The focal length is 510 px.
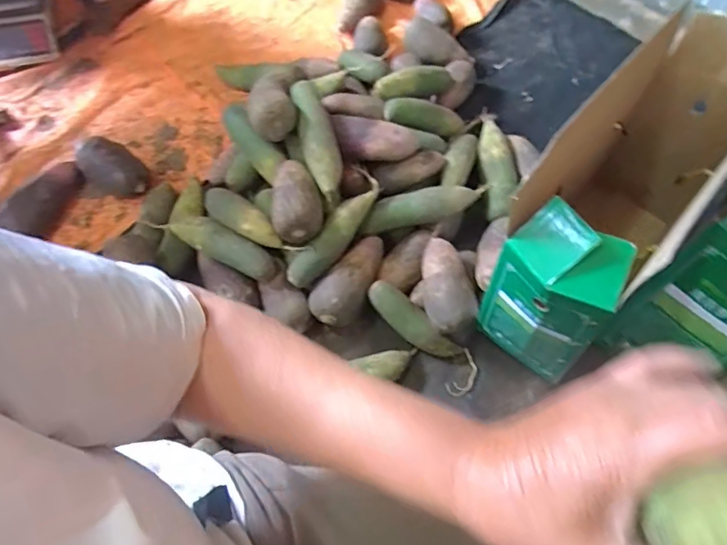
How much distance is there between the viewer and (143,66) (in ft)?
3.507

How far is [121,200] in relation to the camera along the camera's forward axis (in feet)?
3.091

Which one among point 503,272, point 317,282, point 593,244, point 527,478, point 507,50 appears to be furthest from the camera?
point 507,50

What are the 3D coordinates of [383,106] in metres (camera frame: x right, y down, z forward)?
(0.036, -0.294, 0.899)

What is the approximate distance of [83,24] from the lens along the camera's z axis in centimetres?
111.1

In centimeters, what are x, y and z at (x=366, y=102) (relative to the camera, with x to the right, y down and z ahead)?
(0.5, -30.4, 90.7)

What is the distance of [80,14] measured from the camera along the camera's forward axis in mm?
1156

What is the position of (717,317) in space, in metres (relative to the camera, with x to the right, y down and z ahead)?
(0.400, 0.050, 0.571)

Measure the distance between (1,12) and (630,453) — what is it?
1.291 m

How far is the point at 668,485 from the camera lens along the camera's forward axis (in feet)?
0.618

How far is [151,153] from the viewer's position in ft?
3.337

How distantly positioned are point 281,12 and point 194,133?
40.2 cm

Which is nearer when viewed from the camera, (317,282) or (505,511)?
(505,511)

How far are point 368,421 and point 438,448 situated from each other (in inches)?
1.57

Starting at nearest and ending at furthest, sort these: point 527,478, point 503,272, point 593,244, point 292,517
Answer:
point 527,478, point 292,517, point 593,244, point 503,272

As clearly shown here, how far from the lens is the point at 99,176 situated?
0.897 m

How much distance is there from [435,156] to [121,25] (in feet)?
2.552

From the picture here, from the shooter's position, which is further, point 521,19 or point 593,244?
point 521,19

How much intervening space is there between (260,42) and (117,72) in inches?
12.22

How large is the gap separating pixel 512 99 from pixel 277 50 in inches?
20.80

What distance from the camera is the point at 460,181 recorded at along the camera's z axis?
0.864m

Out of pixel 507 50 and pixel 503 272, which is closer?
pixel 503 272

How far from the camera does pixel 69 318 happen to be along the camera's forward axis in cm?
21.9
